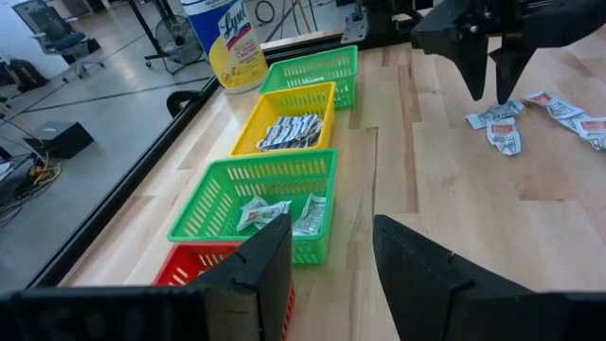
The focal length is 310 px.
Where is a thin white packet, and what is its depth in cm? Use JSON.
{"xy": [497, 113], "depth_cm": 37.2}
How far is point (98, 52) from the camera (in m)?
4.800
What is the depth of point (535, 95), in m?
0.381
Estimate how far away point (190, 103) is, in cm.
62.6
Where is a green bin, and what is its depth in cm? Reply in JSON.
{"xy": [331, 65], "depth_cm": 53.9}
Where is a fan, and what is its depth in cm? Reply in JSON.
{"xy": [175, 34], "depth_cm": 356.6}
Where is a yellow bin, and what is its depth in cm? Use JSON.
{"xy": [308, 99], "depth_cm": 45.6}
